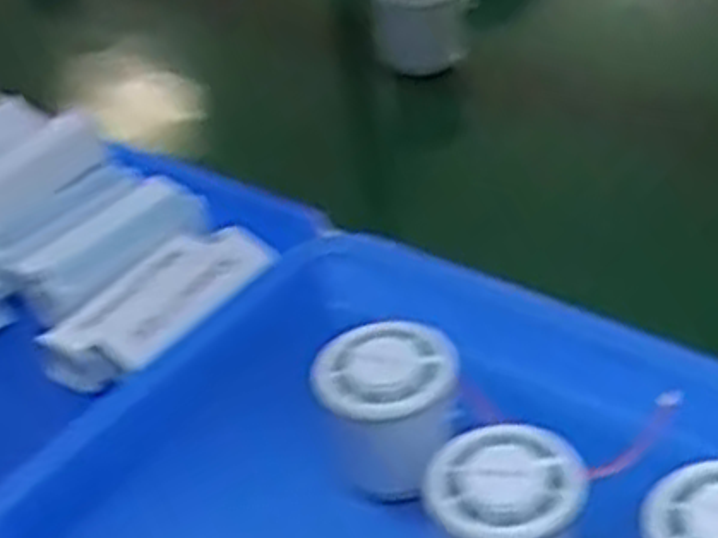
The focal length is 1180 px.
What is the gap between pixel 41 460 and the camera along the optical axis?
52.5 centimetres

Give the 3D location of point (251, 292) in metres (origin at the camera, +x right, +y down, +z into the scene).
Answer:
(-0.054, 0.012, 0.598)

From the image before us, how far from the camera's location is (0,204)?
67.7 centimetres

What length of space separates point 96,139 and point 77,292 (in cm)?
12.1

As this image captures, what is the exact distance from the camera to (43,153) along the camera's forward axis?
2.279 ft

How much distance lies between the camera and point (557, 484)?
436mm

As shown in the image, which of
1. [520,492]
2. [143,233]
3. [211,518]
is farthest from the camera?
[143,233]

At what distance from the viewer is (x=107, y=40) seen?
4.168 ft

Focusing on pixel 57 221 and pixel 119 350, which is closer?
pixel 119 350

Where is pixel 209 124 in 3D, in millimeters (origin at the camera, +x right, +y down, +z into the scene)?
(-237, -231, 1900)

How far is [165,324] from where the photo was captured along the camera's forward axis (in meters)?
0.59

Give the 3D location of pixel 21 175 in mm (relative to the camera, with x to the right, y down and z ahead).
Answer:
(-193, -53, 688)

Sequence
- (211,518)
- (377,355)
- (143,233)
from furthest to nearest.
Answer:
(143,233) > (211,518) > (377,355)

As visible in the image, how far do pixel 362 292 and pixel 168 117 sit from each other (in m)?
0.93

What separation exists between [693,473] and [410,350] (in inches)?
5.19

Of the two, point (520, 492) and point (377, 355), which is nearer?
point (520, 492)

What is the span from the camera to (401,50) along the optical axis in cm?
82.8

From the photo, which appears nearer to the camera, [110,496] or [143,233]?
[110,496]

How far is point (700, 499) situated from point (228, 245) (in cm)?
29.9

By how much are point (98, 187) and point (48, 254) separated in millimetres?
64

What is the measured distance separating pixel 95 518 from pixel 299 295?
0.15 m

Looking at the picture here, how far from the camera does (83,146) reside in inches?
27.62

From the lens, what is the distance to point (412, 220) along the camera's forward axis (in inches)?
40.34
